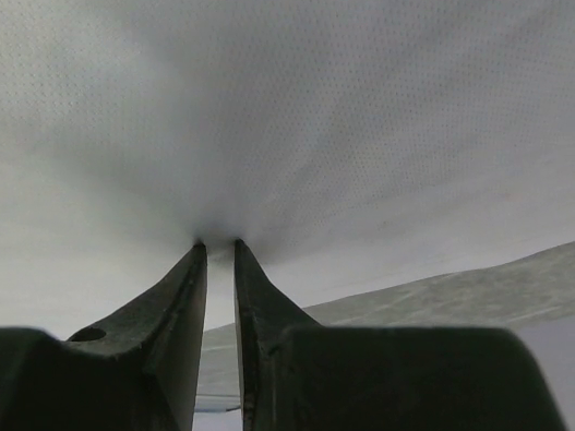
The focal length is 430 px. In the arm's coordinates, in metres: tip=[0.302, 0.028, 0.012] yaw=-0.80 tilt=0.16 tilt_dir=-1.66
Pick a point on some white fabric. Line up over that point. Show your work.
White fabric: pixel (352, 106)
Going straight down, the gripper lands at: (218, 246)
Error right in the picture ≈ 0.034 m
Error up in the picture ≈ 0.063 m
Picture right, in the arm's axes = (cos(yaw), sin(yaw)) = (cos(-0.80), sin(-0.80)) = (0.697, -0.717)
Picture up, in the arm's axes = (-sin(yaw), cos(yaw)) = (0.717, 0.697)
Move = error right × picture right + error up × picture up = 0.034 × (0.697, -0.717) + 0.063 × (0.717, 0.697) = (0.069, 0.020) m
Target = tip + move = (0.302, 0.028) + (0.069, 0.020) = (0.371, 0.048) m
Length of the move = √(0.069² + 0.020²) = 0.072 m
Lined up before moving (within 0.02 m)? 0.072 ≥ 0.02, so no
